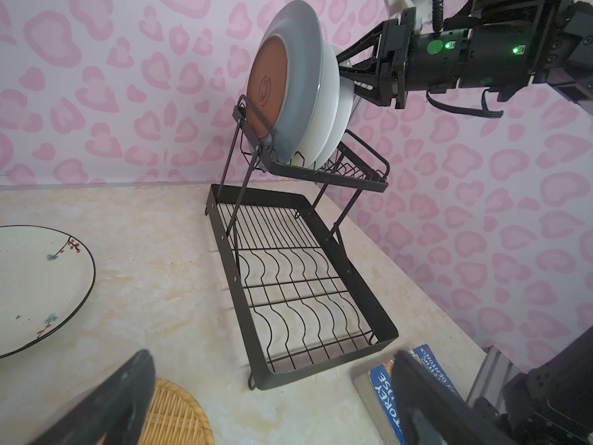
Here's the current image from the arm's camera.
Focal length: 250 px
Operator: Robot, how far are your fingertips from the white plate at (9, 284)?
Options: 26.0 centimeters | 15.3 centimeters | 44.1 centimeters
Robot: 44.1 centimeters
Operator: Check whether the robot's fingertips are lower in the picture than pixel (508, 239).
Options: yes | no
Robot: yes
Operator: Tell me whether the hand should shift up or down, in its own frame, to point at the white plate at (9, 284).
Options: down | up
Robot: down
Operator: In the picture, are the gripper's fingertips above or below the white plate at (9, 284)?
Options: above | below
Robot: below
